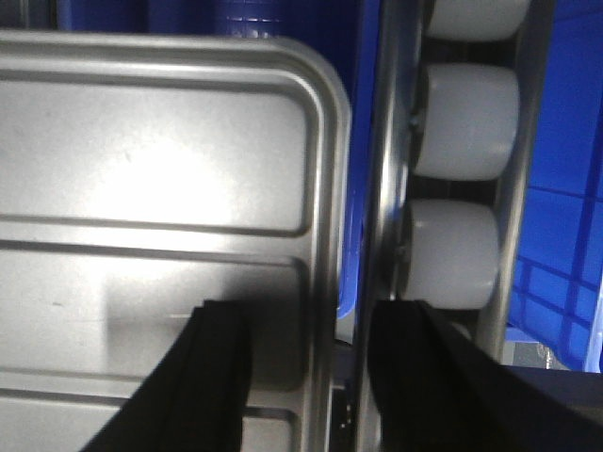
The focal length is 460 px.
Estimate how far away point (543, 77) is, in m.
0.12
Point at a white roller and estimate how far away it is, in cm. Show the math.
Location: (472, 117)
Endpoints: (461, 179), (476, 65)
Size in pixels = √((476 − 461)² + (179 − 65)²) = 115 px
Real size ≈ 3.0 cm
Distance = focal length × real size ÷ size in pixels = 460 × 3.0 ÷ 115 = 12.0 cm
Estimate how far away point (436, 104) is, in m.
0.12
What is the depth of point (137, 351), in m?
0.13
